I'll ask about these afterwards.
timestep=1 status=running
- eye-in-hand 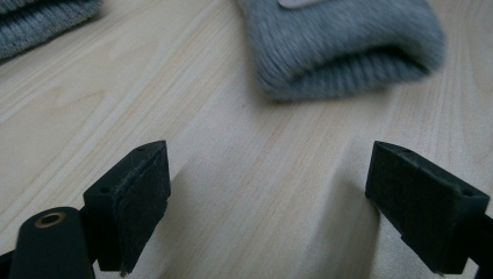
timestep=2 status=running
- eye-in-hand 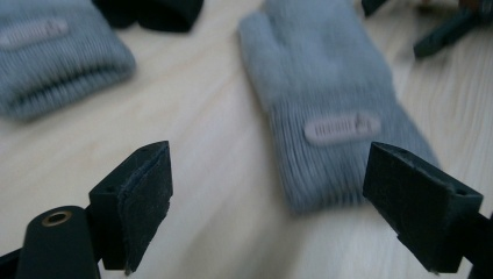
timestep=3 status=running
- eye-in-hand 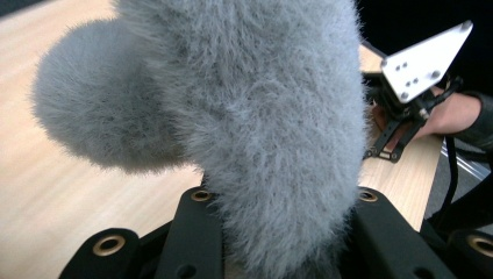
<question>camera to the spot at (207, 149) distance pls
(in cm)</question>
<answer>roughly 6.5cm</answer>
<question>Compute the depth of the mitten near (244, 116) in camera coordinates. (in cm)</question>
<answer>roughly 6.2cm</answer>
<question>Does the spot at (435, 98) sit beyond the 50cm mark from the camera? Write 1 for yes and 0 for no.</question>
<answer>0</answer>
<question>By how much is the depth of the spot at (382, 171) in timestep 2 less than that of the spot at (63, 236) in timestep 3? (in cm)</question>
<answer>15.2cm</answer>
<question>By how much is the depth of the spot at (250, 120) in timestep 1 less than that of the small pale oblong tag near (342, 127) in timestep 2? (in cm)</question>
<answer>2.6cm</answer>
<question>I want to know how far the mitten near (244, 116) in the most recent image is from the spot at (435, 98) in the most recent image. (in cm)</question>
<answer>roughly 29.0cm</answer>
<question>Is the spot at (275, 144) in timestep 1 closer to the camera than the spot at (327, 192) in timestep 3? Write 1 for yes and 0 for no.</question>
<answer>0</answer>
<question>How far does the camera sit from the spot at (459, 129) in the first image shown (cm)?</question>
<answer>roughly 12.0cm</answer>
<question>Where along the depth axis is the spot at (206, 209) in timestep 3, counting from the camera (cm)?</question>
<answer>roughly 7.3cm</answer>
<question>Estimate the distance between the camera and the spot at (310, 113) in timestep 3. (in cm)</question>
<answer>roughly 6.2cm</answer>
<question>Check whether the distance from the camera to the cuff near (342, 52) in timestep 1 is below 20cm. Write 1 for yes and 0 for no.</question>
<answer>1</answer>
